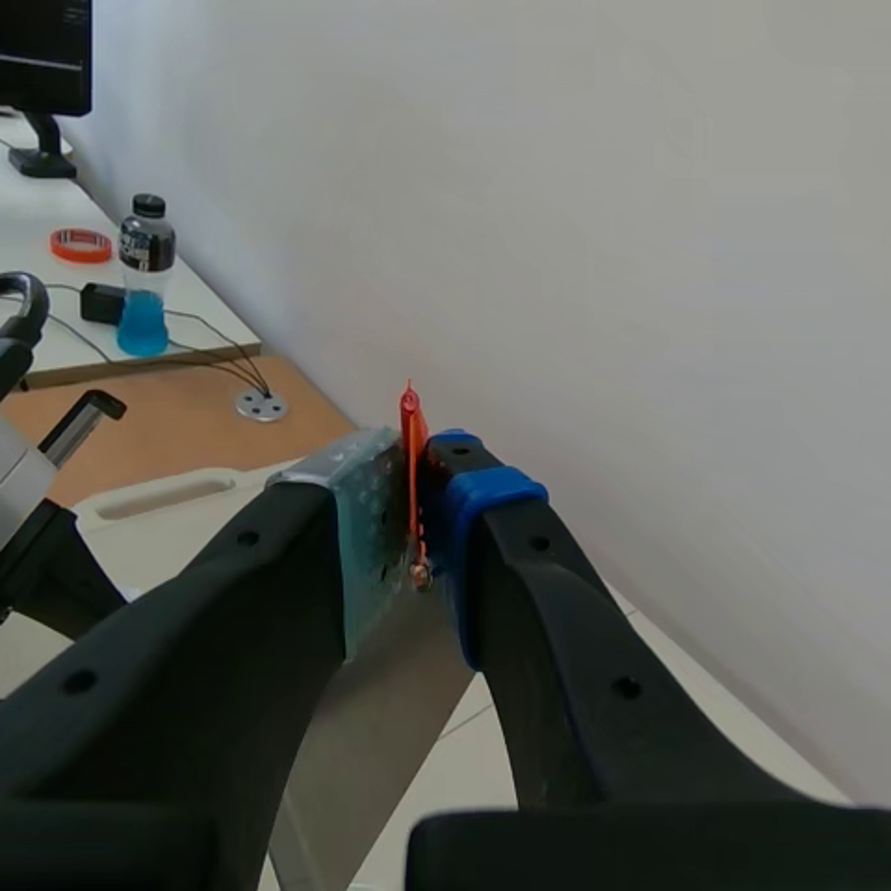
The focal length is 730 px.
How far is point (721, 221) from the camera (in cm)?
62.3
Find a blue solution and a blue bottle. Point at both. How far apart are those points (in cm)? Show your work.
Blue solution: at (143, 335), depth ~ 103.6 cm
Blue bottle: at (147, 236), depth ~ 93.7 cm
Difference across the image ~ 12.4 cm
Depth difference = 103.6 - 93.7 = 9.9 cm
Straight-line distance = sqrt(difference across the image**2 + depth difference**2) = sqrt(12.4**2 + 9.9**2) = 15.9 cm
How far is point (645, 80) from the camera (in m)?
0.64
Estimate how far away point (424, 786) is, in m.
0.42
